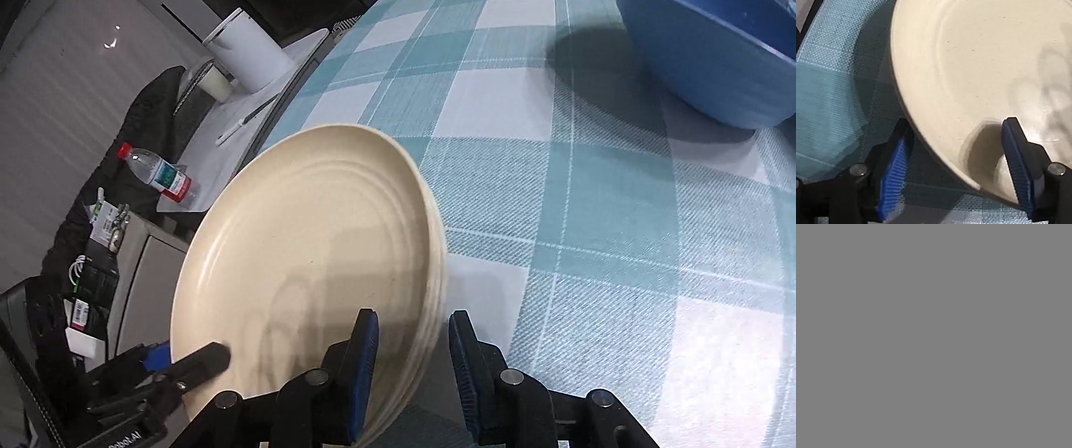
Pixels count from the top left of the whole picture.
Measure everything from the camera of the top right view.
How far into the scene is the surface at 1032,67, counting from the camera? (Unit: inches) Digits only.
5.9
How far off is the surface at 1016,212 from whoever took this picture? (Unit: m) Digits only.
0.139
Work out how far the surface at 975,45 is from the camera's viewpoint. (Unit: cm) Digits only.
14.7
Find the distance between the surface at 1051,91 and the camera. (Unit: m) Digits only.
0.148
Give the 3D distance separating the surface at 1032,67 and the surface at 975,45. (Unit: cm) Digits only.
4.3
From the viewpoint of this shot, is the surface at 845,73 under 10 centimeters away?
No
